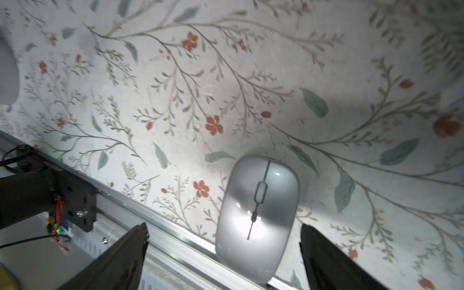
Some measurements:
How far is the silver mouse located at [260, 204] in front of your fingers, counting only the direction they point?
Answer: About 2.9cm.
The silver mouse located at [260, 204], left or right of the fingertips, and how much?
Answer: Right by 2.6cm.
